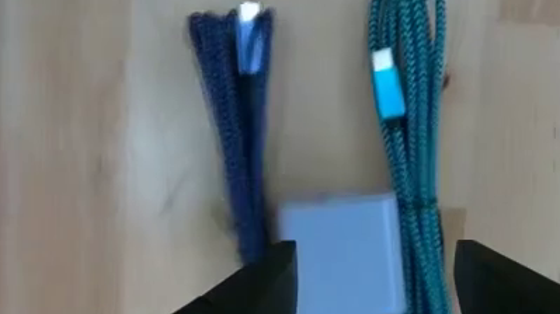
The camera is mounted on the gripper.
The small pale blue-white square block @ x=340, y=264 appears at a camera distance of 15 centimetres.
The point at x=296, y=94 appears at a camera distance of 18 centimetres.
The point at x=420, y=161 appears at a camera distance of 16 centimetres.
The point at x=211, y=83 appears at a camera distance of 17 centimetres.
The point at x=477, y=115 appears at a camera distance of 17 centimetres.
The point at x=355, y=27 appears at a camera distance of 17 centimetres.
